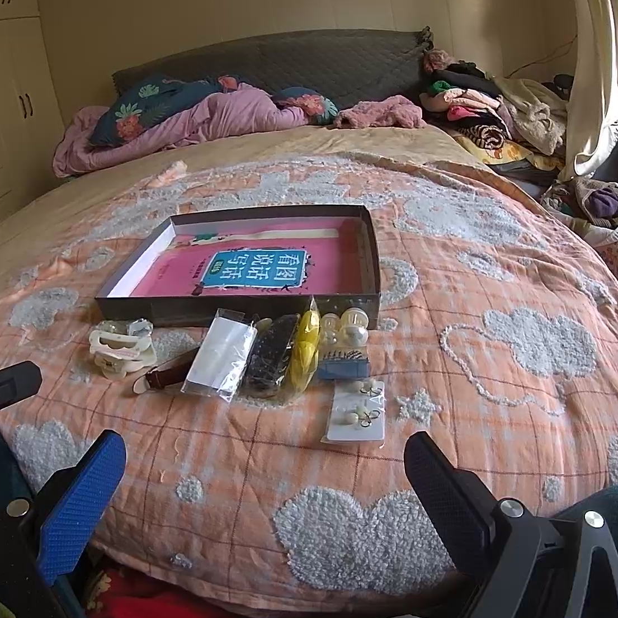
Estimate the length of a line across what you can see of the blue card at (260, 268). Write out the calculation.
Physical size ≈ 12.3 cm
Endpoints: (207, 267), (304, 269)
Size in pixels = √((304 − 207)² + (269 − 267)²) = 97 px
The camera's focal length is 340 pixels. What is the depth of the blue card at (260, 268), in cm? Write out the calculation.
Depth = focal length × physical size / size in pixels = 340 × 12.3 / 97 = 43.1 cm
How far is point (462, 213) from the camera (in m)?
0.499
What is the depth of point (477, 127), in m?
1.159
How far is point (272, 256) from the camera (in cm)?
42.6
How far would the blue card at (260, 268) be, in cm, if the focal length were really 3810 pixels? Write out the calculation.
Depth = focal length × physical size / size in pixels = 3810 × 12.3 / 97 = 483.1 cm
